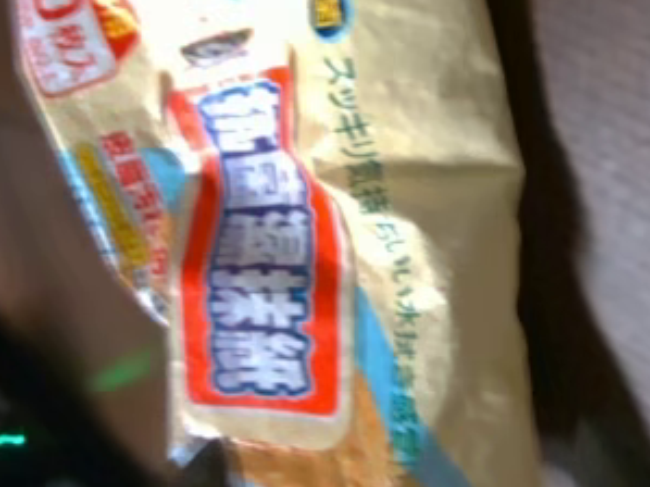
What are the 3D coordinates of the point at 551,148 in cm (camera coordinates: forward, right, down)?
(14.8, 4.9, -2.0)

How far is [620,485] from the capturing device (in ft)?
0.25

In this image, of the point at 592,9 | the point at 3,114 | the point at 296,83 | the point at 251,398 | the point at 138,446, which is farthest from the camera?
the point at 138,446

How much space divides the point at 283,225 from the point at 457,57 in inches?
2.26

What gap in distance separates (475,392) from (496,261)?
0.091 feet

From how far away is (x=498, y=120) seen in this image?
140 millimetres

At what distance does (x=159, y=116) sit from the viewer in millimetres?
179

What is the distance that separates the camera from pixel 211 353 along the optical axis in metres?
0.18

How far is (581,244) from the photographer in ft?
0.50

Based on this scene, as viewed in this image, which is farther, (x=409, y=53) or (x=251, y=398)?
(x=251, y=398)

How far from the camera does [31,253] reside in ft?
1.27

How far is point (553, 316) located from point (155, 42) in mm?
115

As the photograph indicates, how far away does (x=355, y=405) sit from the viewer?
6.20 inches

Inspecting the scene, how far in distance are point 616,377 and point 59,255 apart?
0.937 ft

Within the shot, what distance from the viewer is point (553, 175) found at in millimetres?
150

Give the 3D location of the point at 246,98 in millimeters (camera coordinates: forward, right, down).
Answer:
(162, -17, -33)

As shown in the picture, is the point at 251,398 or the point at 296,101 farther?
the point at 251,398

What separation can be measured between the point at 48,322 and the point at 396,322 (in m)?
0.32

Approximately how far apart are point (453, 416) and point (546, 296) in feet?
0.13

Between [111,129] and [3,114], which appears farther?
[3,114]

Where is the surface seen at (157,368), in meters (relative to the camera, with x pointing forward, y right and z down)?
(0.338, -0.077, 0.058)

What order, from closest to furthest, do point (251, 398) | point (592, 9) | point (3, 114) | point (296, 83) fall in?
point (592, 9), point (296, 83), point (251, 398), point (3, 114)

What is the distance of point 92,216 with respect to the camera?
19.6cm
